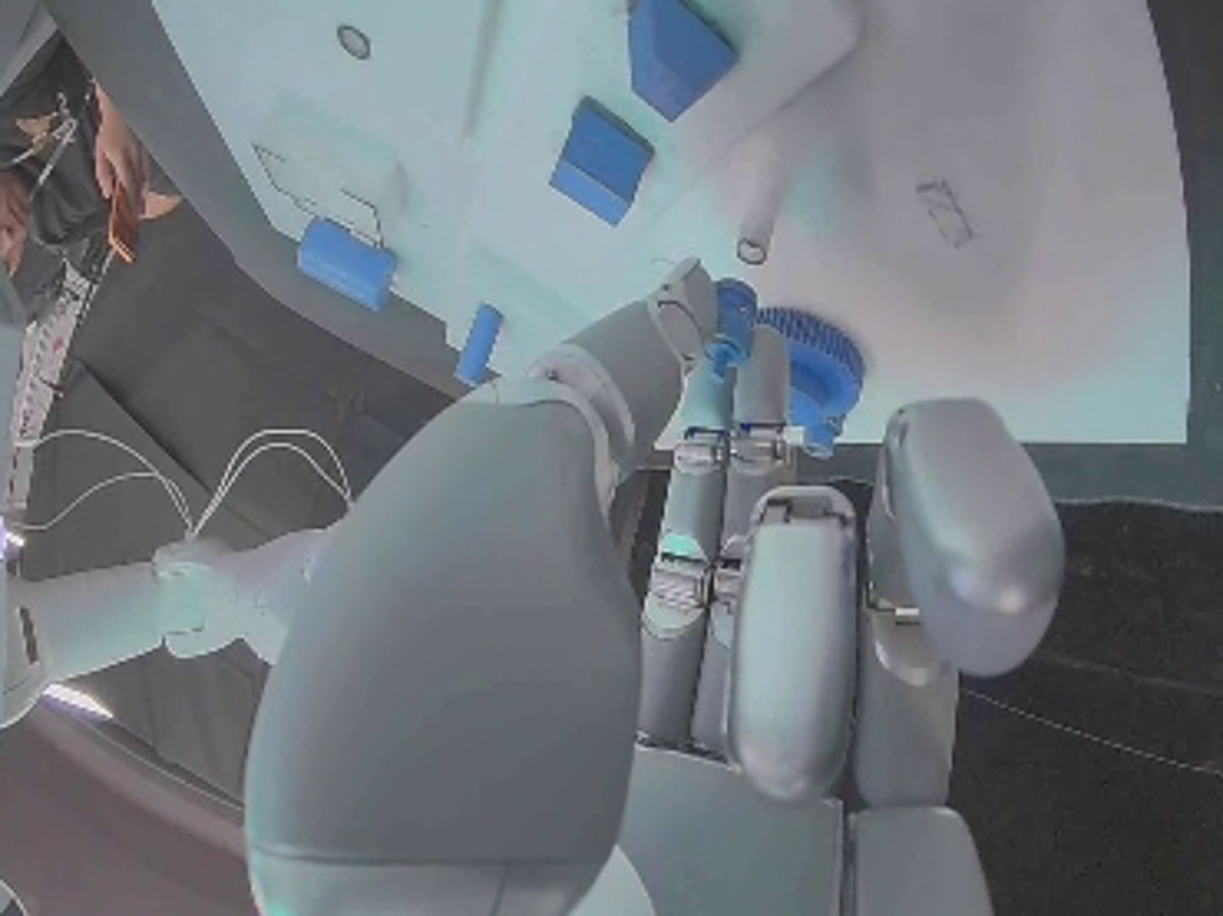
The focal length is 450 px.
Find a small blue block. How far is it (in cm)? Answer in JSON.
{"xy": [599, 166], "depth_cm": 10.4}
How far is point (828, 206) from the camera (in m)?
0.102
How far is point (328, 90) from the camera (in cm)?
12.5
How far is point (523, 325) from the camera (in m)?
0.261
